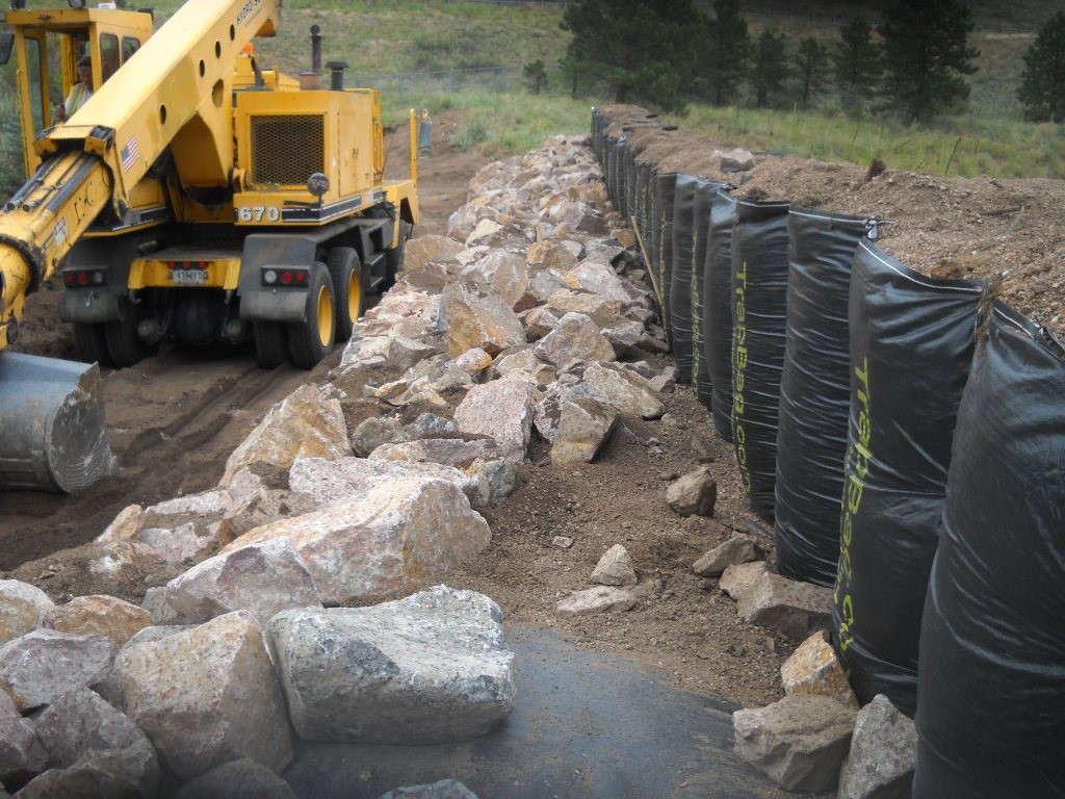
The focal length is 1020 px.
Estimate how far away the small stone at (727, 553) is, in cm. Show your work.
Endpoints: (692, 568), (758, 543)
Real size: about 28.8 cm
Size in the image = sqrt((758 - 692)^2 + (568 - 543)^2) = 71 px
Distance from the camera = focal length * real size / size in the image = 1020 * 28.8 / 71 = 413.7 cm
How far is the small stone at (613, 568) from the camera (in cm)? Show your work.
Endpoints: (590, 575), (636, 575)
Real size: about 18.8 cm
Size in the image = 636 - 590 = 46 px
Distance from the camera = focal length * real size / size in the image = 1020 * 18.8 / 46 = 416.9 cm
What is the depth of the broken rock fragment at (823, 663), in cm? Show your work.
Endpoints: (780, 676), (846, 676)
Real size: about 20.0 cm
Size in the image = 846 - 780 = 66 px
Distance from the camera = focal length * real size / size in the image = 1020 * 20.0 / 66 = 309.1 cm
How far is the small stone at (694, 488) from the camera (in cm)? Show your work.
Endpoints: (665, 492), (717, 492)
Real size: about 24.5 cm
Size in the image = 717 - 665 = 52 px
Distance from the camera = focal length * real size / size in the image = 1020 * 24.5 / 52 = 480.6 cm
